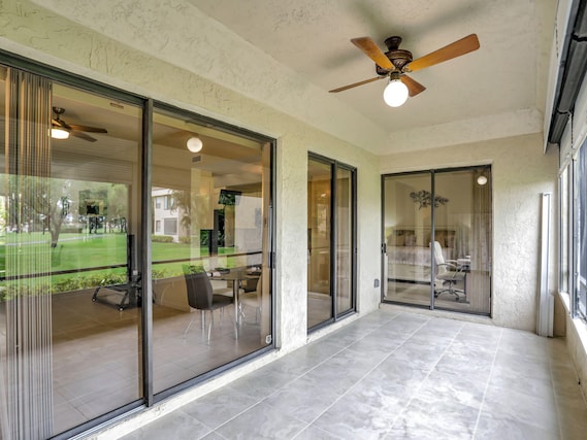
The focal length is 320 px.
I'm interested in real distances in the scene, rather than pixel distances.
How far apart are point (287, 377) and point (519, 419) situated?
187 cm

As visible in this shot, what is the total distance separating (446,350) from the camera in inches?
142

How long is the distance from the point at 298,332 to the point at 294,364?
1.54ft

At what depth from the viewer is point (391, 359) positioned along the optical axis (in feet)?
11.2

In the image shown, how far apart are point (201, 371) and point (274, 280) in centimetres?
112

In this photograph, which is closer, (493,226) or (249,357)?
(249,357)

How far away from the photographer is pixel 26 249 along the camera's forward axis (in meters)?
1.89

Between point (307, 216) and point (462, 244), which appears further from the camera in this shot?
point (462, 244)

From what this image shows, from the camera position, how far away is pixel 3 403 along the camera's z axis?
181 centimetres

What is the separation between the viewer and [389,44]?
2.75 m

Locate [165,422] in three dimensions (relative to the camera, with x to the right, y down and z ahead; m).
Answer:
(-0.92, 1.47, 2.35)

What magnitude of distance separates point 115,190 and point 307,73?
2236 millimetres

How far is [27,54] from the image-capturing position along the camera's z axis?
184cm

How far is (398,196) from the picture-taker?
561cm

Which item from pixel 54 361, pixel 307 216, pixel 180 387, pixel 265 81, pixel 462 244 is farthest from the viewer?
pixel 462 244

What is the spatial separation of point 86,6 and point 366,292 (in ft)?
15.5

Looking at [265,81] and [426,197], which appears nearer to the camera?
[265,81]

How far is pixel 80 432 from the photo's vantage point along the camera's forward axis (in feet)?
6.78

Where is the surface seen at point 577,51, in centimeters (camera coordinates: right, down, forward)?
(176, -105, 191)

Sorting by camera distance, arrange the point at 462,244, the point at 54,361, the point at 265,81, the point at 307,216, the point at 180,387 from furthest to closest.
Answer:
the point at 462,244 > the point at 307,216 > the point at 265,81 > the point at 180,387 > the point at 54,361

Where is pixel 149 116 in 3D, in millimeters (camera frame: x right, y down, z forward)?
(-1075, -771, 2430)

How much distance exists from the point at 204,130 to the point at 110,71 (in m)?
0.97

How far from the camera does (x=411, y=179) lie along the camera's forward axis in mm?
5456
